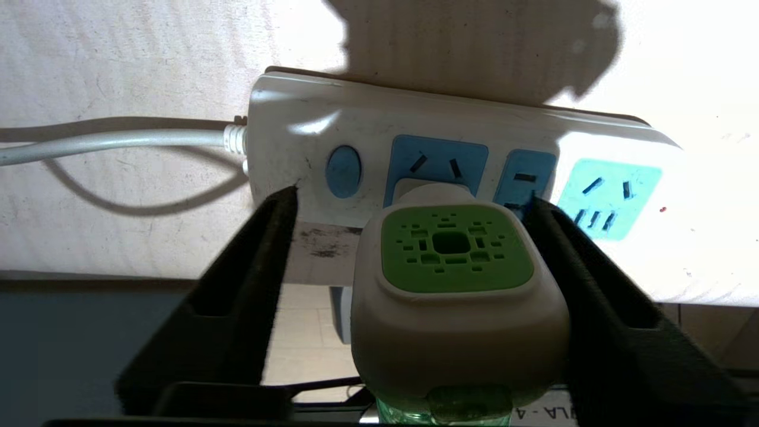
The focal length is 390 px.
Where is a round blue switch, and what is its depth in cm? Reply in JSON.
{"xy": [344, 163], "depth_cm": 14.0}
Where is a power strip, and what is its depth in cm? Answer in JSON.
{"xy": [346, 137], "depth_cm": 13.7}
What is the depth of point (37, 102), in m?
0.16
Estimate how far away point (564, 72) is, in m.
0.15
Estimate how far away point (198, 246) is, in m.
0.20
